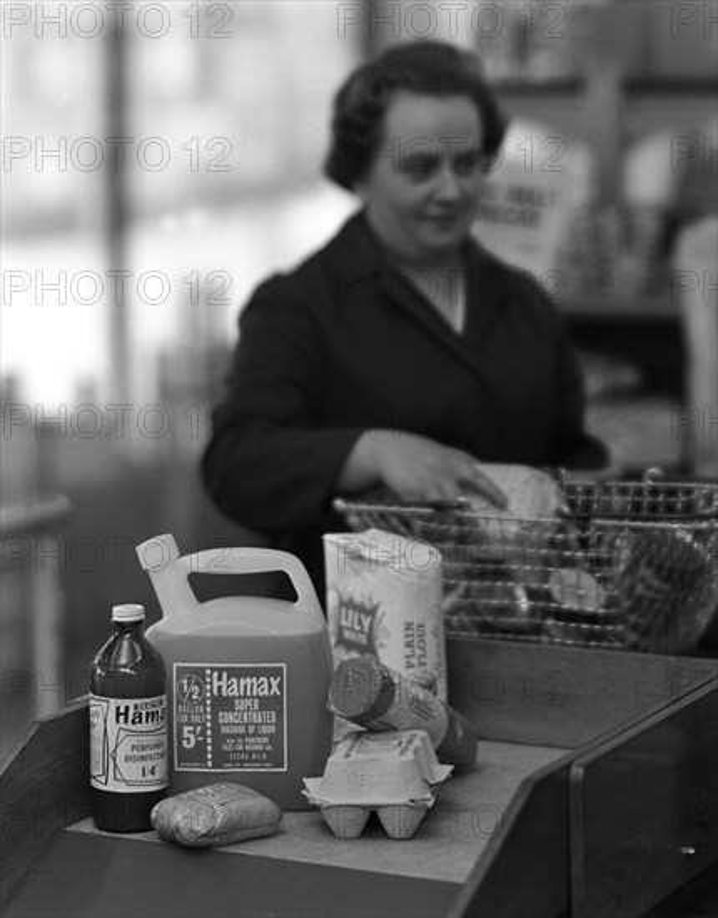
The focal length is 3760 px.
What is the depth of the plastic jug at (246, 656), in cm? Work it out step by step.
Opposite edges: (251, 547), (284, 810)
Actual size ≈ 19.3 cm
Size in the image = sqrt((284 - 251)^2 + (810 - 547)^2) = 265 px
Distance = focal length * actual size / size in the image = 3760 * 19.3 / 265 = 273.8 cm
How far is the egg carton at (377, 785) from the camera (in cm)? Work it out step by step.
Opposite edges: (303, 779), (447, 779)
Actual size ≈ 10.3 cm
Size in the image = 447 - 303 = 144 px
Distance = focal length * actual size / size in the image = 3760 * 10.3 / 144 = 268.9 cm
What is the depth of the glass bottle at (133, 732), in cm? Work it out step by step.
Opposite edges: (128, 603), (127, 833)
Actual size ≈ 16.5 cm
Size in the image = sqrt((128 - 127)^2 + (833 - 603)^2) = 230 px
Distance = focal length * actual size / size in the image = 3760 * 16.5 / 230 = 269.7 cm
